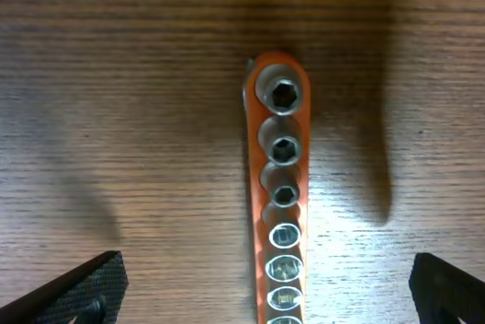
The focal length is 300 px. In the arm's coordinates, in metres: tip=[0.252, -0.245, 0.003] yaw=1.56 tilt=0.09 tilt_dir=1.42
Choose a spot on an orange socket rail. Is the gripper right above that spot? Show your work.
Orange socket rail: pixel (276, 85)
Going straight down, the gripper lands at: (264, 266)
Offset right in the image ≈ 0.002 m
Offset up in the image ≈ 0.058 m
Image right, in the arm's axes = (cos(yaw), sin(yaw)) = (cos(1.56), sin(1.56)) = (0.011, 1.000)
Image up, in the arm's axes = (-sin(yaw), cos(yaw)) = (-1.000, 0.011)
Move = offset right × image right + offset up × image up = 0.002 × (0.011, 1.000) + 0.058 × (-1.000, 0.011) = (-0.058, 0.003) m
Target = tip + move = (0.252, -0.245) + (-0.058, 0.003) = (0.194, -0.242) m
Distance to move = √((-0.058)² + 0.003²) = 0.058 m
Lined up (within 0.02 m)? 0.058 ≥ 0.02, so no
